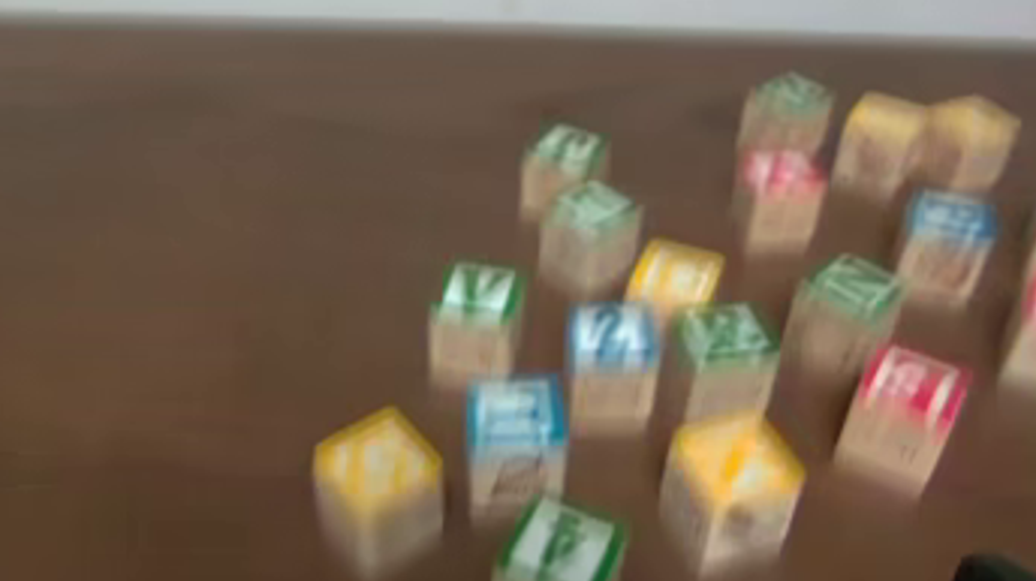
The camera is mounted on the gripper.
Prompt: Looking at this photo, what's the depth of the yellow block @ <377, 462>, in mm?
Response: 297

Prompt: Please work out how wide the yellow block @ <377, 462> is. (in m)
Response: 0.034

